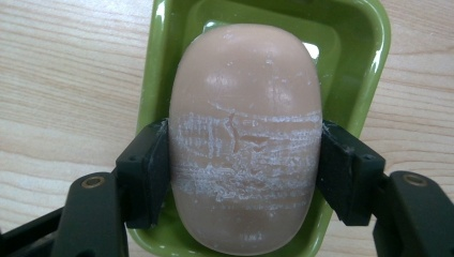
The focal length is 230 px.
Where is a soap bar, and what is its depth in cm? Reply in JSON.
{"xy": [244, 118], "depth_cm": 6.5}
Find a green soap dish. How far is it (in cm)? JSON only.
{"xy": [341, 27], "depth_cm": 9.8}
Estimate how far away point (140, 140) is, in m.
0.073
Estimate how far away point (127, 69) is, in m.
0.120
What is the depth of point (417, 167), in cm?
14.1
